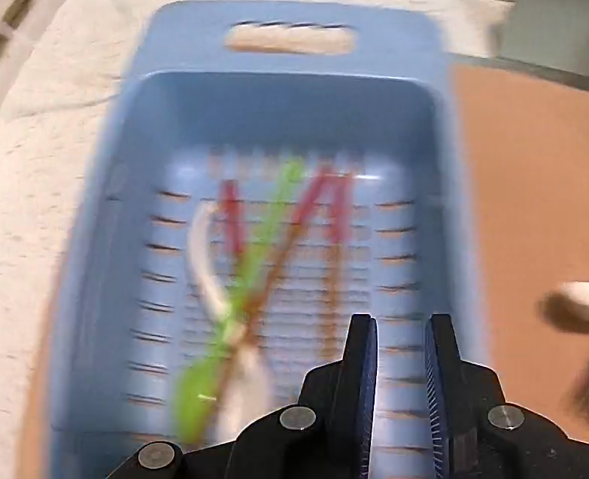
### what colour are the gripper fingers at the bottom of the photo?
black

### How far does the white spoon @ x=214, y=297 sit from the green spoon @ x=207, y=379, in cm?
4.6 centimetres

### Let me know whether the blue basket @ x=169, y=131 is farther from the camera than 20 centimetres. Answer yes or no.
yes

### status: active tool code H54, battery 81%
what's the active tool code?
H54

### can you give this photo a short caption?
colourful utensils in a blue basket

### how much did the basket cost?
can't tell from the photo

